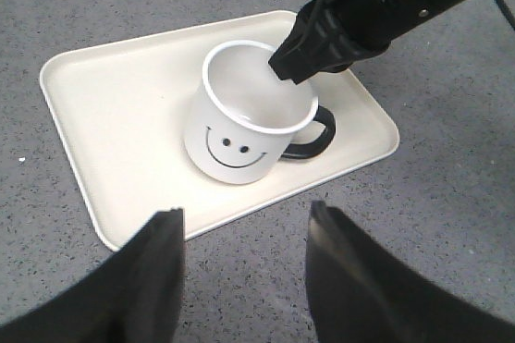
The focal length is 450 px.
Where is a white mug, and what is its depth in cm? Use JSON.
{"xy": [257, 115], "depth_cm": 40.6}
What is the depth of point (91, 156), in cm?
38.4
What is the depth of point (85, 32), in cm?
47.3
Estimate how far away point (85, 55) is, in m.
0.442
